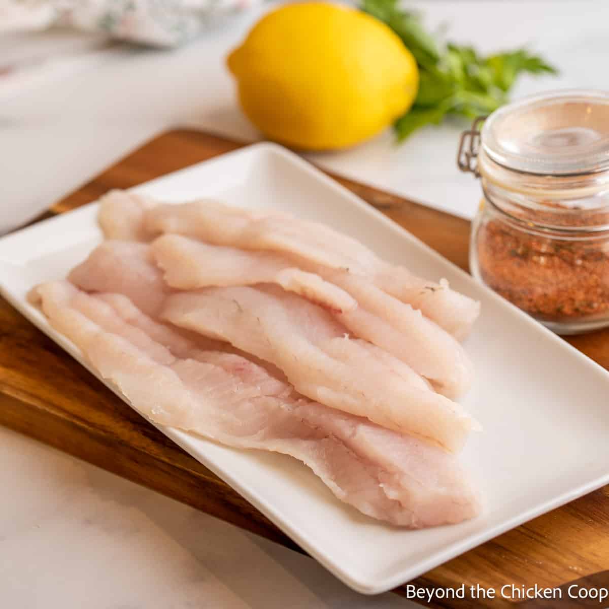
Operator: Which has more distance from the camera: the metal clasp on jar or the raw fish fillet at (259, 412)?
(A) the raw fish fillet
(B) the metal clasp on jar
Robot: (B) the metal clasp on jar
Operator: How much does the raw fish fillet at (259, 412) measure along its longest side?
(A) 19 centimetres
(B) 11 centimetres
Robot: (A) 19 centimetres
